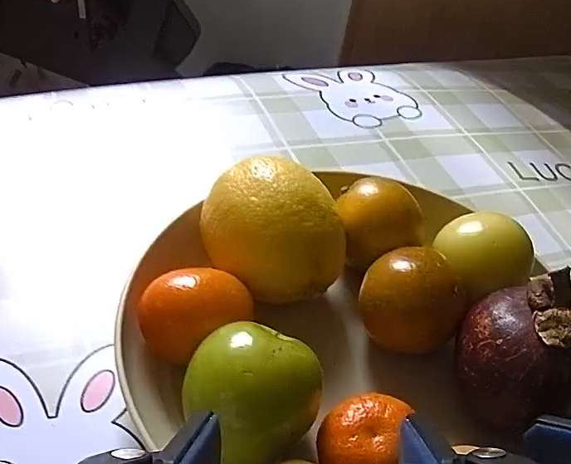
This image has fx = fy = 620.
Of the pair the beige plate near (133, 334) and the spot at pixel (473, 65), the one farther out is the spot at pixel (473, 65).
For the spot at pixel (549, 8) versus the spot at pixel (160, 372), the deeper object is the spot at pixel (549, 8).
The spot at pixel (395, 128) has a depth from the camera of 39.2 centimeters.
Between the spot at pixel (543, 165) and the spot at pixel (147, 178), the greater distance from the camera belongs to the spot at pixel (543, 165).
distance from the spot at pixel (147, 178) to the beige plate near (133, 334) is roughly 12.5 centimeters
The spot at pixel (97, 188) lies at roughly 31.0 centimeters from the camera.
As the crow flies, the spot at pixel (473, 65) to the spot at pixel (97, 188) is 34.9 centimeters.
